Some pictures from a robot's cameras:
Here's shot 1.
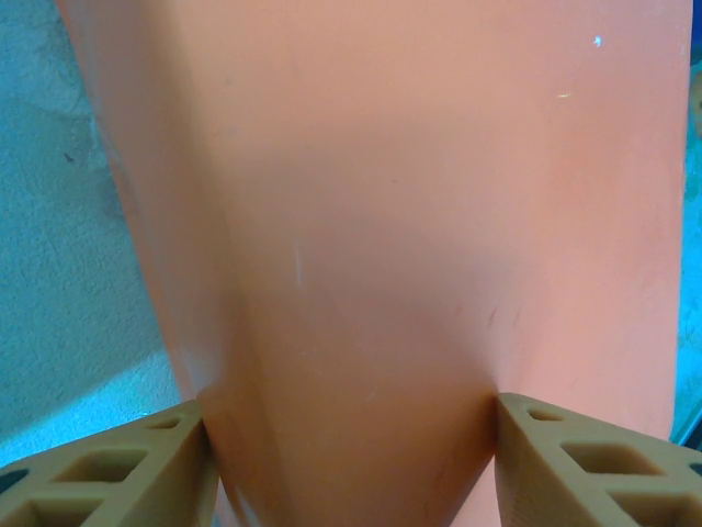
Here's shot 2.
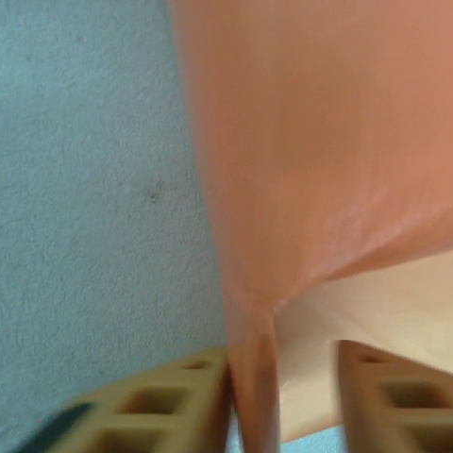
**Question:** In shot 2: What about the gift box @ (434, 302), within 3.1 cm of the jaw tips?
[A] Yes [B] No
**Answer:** [B] No

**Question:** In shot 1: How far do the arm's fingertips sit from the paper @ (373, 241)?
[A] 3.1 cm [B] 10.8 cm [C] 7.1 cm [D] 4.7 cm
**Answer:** [D] 4.7 cm

